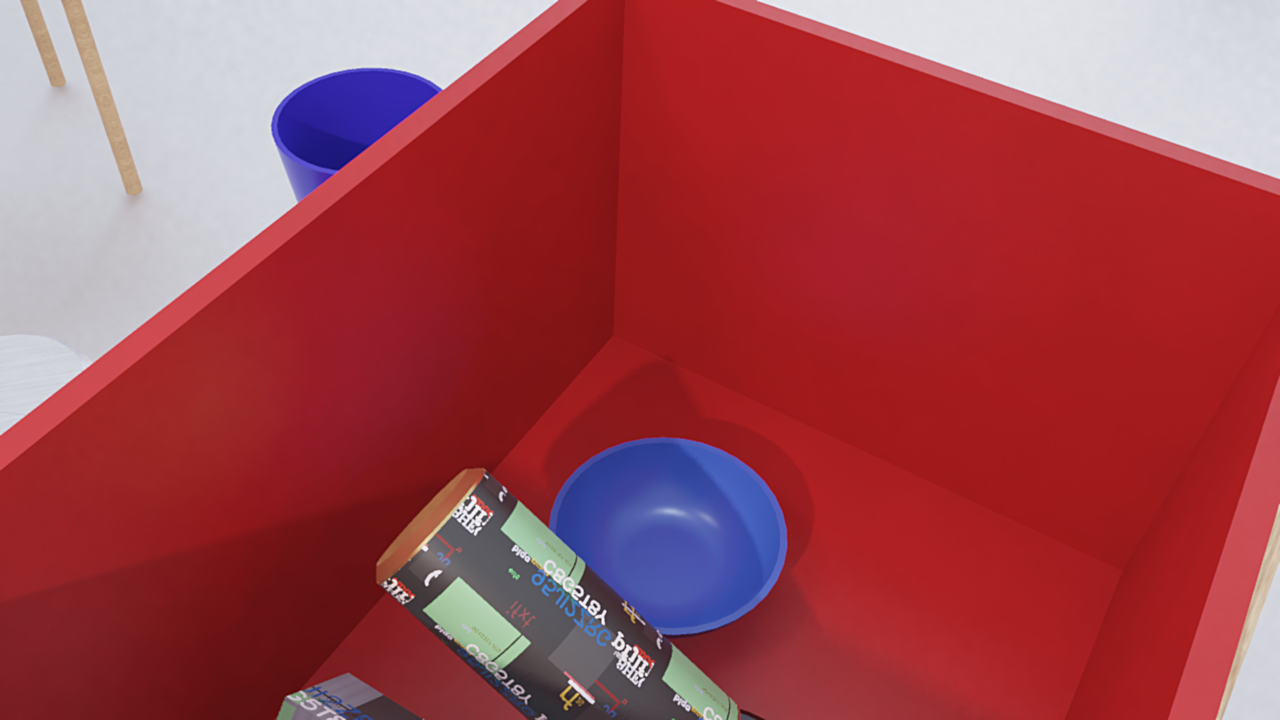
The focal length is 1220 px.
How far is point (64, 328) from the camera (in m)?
1.860
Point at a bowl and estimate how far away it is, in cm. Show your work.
Location: (675, 531)
Edge pixels: (601, 453), (759, 601)
Size in the image = sqrt((759 - 601)^2 + (601 - 453)^2) = 216 px
Real size ≈ 10.0 cm
Distance = focal length * real size / size in the image = 1220 * 10.0 / 216 = 56.5 cm
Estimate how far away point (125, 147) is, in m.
2.015
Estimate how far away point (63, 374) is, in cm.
48.7
